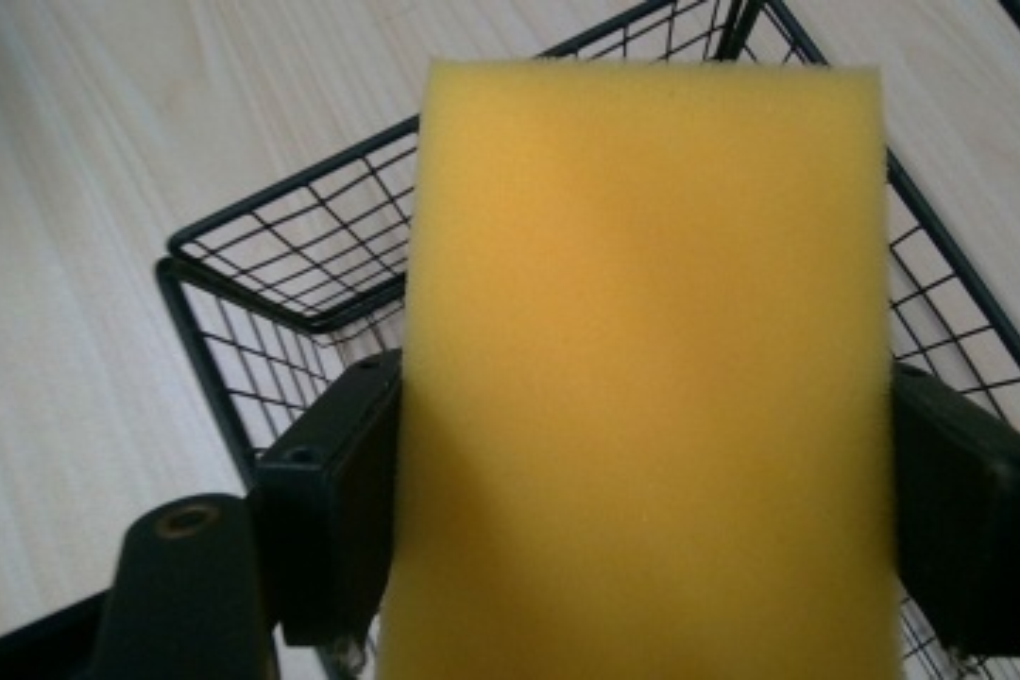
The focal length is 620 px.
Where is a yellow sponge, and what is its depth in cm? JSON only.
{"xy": [650, 383], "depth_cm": 8.1}
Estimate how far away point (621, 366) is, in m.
0.081
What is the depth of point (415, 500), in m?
0.081
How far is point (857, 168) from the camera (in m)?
0.084
